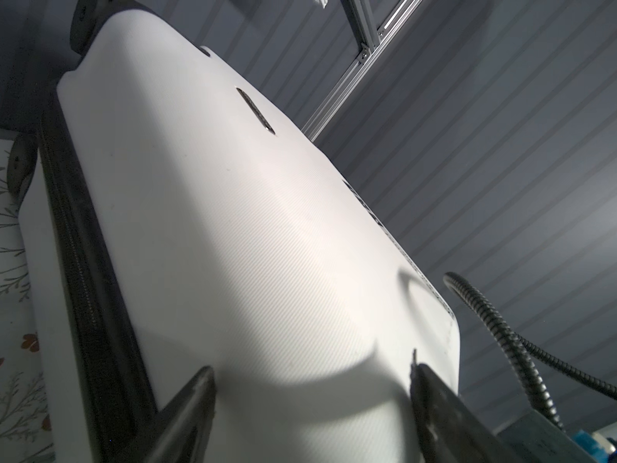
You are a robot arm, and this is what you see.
<question>How long would a straight line from point (398, 54) to point (139, 34) be in metres? No need to be exact. Digits only.</question>
<answer>0.71</answer>
<question>Which lies at the greater depth: point (597, 128) or point (407, 394)?</question>
<answer>point (597, 128)</answer>
<question>Seen from the camera, which is farther off, point (596, 196) or point (139, 34)?</question>
<answer>point (596, 196)</answer>
